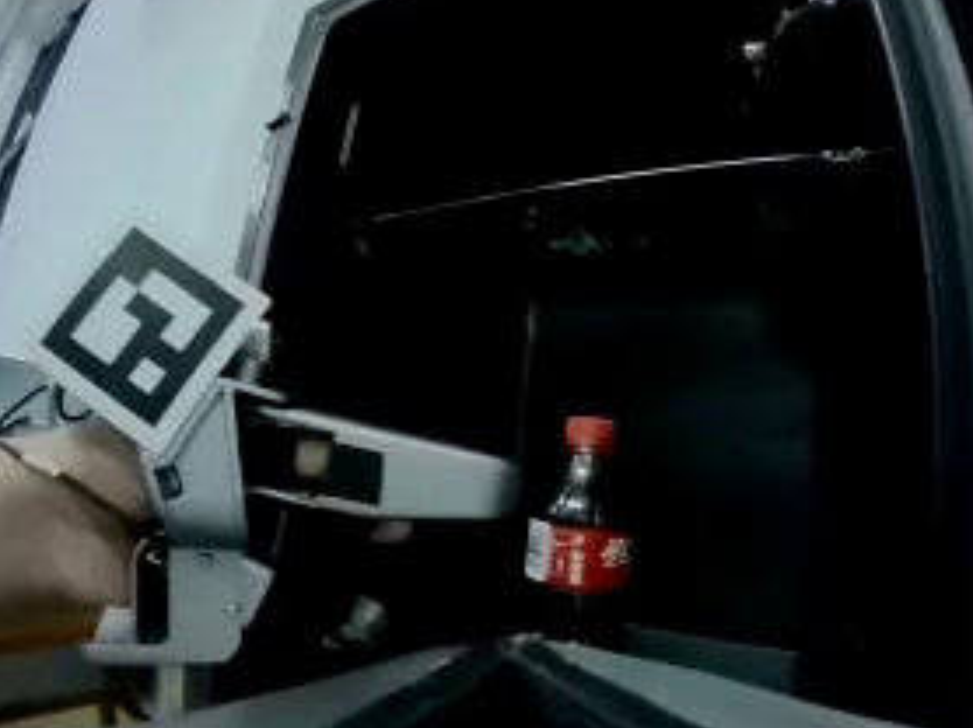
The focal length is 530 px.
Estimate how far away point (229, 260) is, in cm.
109.7
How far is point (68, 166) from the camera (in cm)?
169.6
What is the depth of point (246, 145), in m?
1.123
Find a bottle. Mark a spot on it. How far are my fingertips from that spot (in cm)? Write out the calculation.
Where the fingertips would meet: pixel (470, 632), depth ≈ 10.7 cm
Bottle: pixel (575, 551), depth ≈ 27.3 cm
Ahead = object depth - fingertip depth = 27.3 - 10.7 = 16.6 cm
Right of the fingertips ≈ 4.6 cm
Down from the fingertips ≈ 3.6 cm
Distance = sqrt(ahead^2 + right^2 + down^2) = sqrt(16.6^2 + 4.6^2 + 3.6^2) = 17.6 cm
